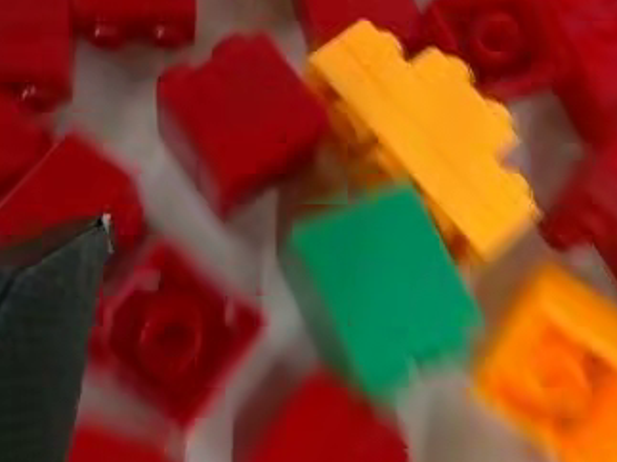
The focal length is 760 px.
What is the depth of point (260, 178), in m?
0.166
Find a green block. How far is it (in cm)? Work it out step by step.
Pixel: (388, 306)
Endpoints: (336, 210), (419, 367)
Size in pixels = √((419 - 336)² + (367 - 210)²) = 178 px
Physical size ≈ 3.5 cm
Distance = focal length · physical size / size in pixels = 760 · 3.5 / 178 = 14.9 cm
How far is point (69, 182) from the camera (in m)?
0.149
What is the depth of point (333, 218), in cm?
15.3
